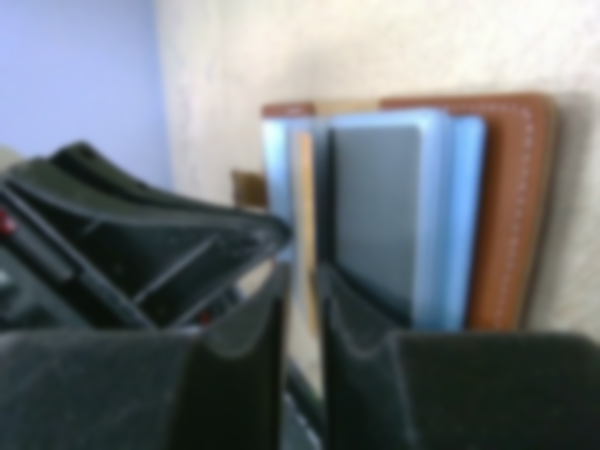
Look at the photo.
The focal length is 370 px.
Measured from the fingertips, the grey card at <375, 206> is 49 millimeters away.
